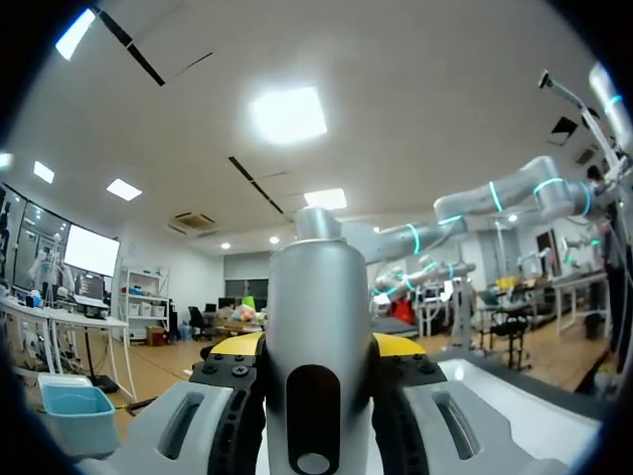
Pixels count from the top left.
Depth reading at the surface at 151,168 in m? The z-distance from the camera to the surface at 151,168 is 2.13 metres.
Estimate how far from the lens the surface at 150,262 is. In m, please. The camera sees the surface at 150,262 at a depth of 3.69 metres.
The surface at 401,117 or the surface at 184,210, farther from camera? Given the surface at 401,117 and the surface at 184,210, the farther one from the lens is the surface at 184,210.
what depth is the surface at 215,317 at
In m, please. The camera depth at the surface at 215,317 is 4.38 metres.
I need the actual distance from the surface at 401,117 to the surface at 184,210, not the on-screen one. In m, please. In the real scene, the surface at 401,117 and the surface at 184,210 are separated by 3.71 metres, point to point.
